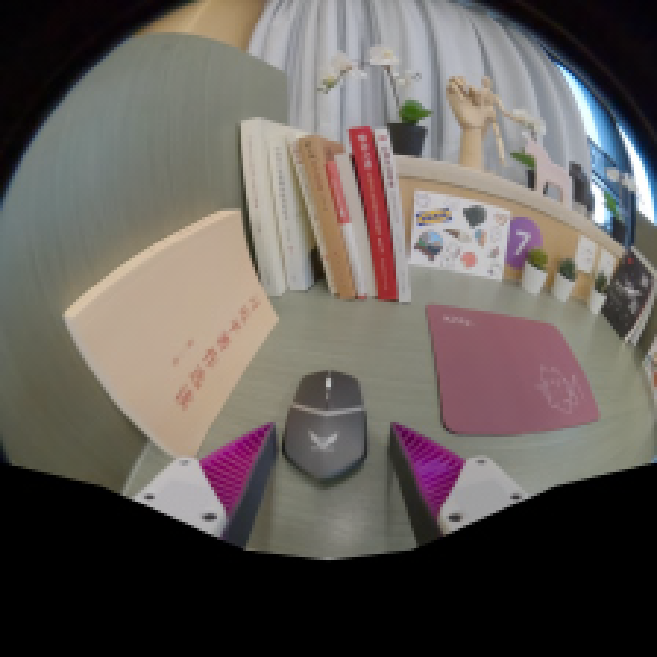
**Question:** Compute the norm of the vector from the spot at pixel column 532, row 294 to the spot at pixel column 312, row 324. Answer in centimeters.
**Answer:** about 45.3 centimeters

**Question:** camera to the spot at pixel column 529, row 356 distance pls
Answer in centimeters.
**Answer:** about 26.1 centimeters

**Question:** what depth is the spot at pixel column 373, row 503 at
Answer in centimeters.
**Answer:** about 15.1 centimeters

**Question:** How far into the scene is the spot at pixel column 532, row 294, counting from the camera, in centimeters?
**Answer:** about 40.1 centimeters

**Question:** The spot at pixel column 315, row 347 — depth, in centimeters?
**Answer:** about 29.0 centimeters

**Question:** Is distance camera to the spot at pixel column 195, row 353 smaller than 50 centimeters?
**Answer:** yep

